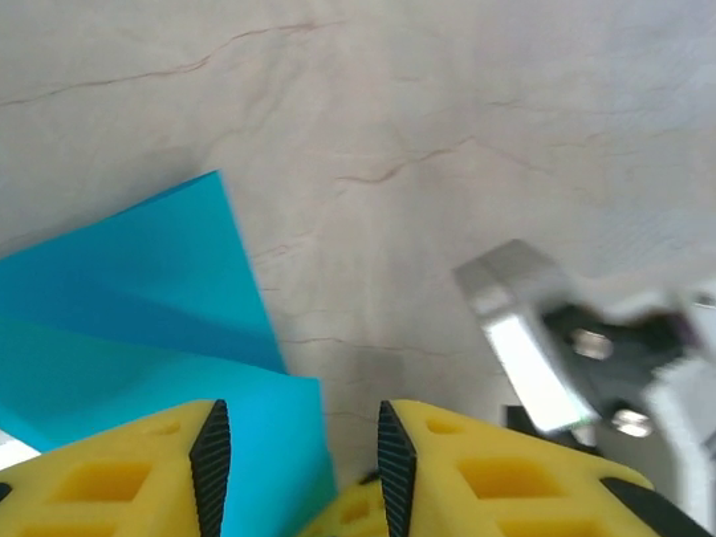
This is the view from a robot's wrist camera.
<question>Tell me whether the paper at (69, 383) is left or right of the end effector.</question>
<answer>left</answer>
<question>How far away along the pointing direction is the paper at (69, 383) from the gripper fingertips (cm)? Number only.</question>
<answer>2.2</answer>
